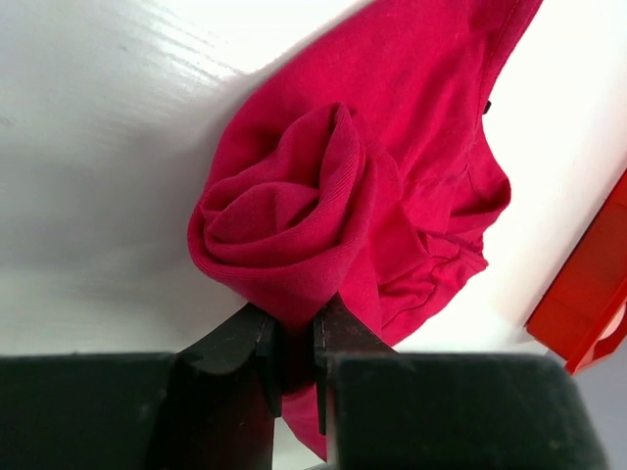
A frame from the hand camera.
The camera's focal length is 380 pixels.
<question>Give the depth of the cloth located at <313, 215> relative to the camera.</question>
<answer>11.2 cm.</answer>
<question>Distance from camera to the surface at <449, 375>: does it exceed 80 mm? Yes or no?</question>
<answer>No.</answer>
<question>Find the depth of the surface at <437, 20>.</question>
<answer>17.0 cm.</answer>
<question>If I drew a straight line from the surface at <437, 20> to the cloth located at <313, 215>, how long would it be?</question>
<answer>12.1 cm.</answer>
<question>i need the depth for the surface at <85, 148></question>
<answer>12.0 cm.</answer>
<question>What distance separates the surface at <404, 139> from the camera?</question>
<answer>18.8 cm.</answer>
